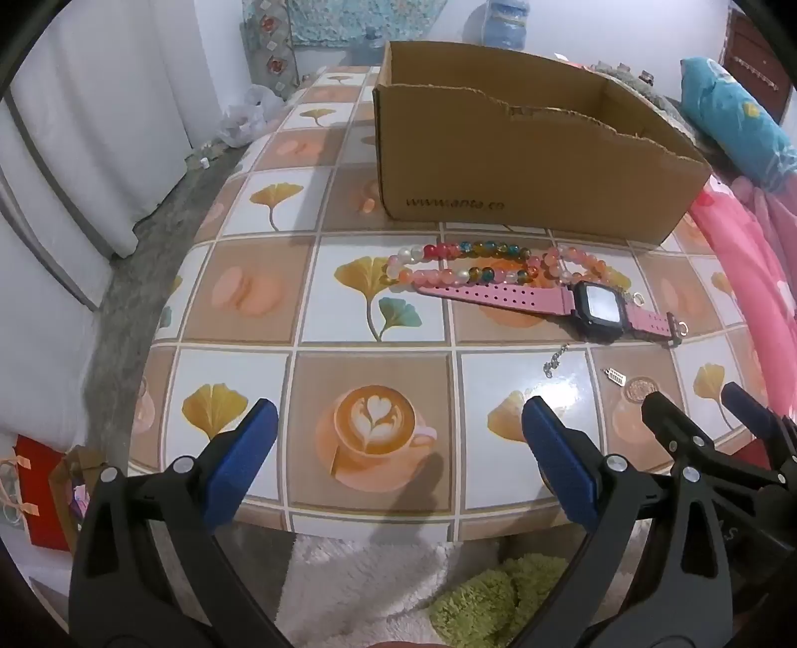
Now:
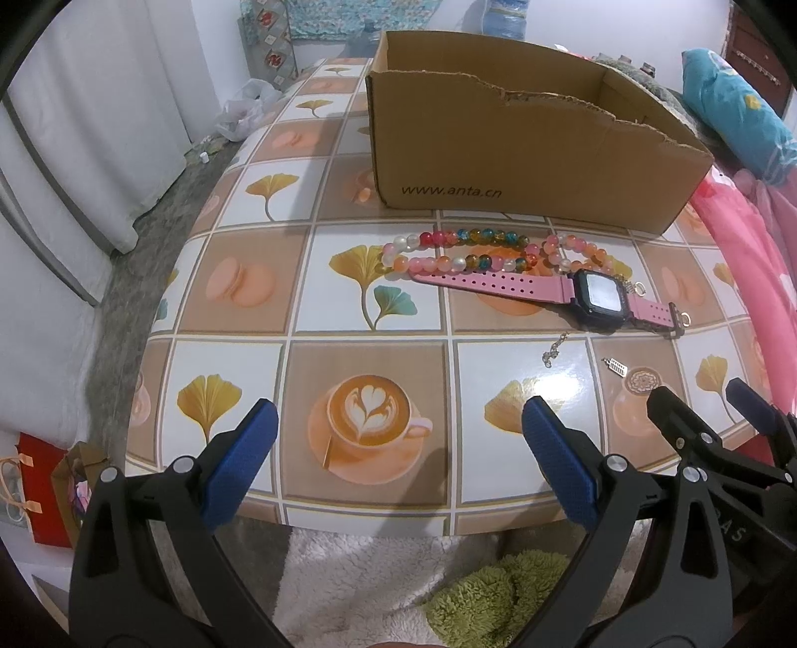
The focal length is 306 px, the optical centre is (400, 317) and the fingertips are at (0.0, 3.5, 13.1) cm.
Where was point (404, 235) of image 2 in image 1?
[408, 247]
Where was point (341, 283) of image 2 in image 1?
[347, 294]
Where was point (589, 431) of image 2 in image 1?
[589, 432]
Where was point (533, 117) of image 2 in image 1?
[537, 132]
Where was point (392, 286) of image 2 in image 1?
[397, 298]
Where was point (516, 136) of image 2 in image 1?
[519, 151]
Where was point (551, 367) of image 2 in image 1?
[552, 377]
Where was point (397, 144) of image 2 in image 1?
[402, 158]
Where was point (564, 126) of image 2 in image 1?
[566, 142]
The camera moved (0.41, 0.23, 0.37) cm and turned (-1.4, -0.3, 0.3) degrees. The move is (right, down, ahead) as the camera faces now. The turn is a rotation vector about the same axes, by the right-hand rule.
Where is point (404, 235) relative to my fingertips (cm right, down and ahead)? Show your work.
Match in image 1: (408, 247)
Lens distortion: small
Corrected for the turn = (408, 247) rotated by (1.4, 0.3, -0.3) degrees = (409, 239)
Shift in x = 409 - 404 = 5 px, too small to triangulate
Depth by eye: about 21.8 cm
Right of the camera: about 0.3 cm
Down from the camera: about -6.0 cm
From the fingertips = (right, down, depth) - fingertips = (0.3, -6.0, 21.8) - (0.0, 3.5, 13.1) = (0.3, -9.5, 8.7) cm
Would the fingertips close on that exact spot? no
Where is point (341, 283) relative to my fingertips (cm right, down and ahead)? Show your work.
Match in image 1: (347, 294)
Lens distortion: small
Corrected for the turn = (347, 294) rotated by (1.4, 0.3, -0.3) degrees = (348, 287)
Shift in x = 348 - 341 = 7 px, too small to triangulate
Depth by eye: about 19.8 cm
Right of the camera = (x - centre x) * depth / focal length = (341 - 400) * 19.8 / 306 = -3.8 cm
Down from the camera = (y - centre y) * depth / focal length = (283 - 317) * 19.8 / 306 = -2.2 cm
From the fingertips = (right, down, depth) - fingertips = (-3.8, -2.2, 19.8) - (0.0, 3.5, 13.1) = (-3.8, -5.7, 6.7) cm
Would the fingertips close on that exact spot? no
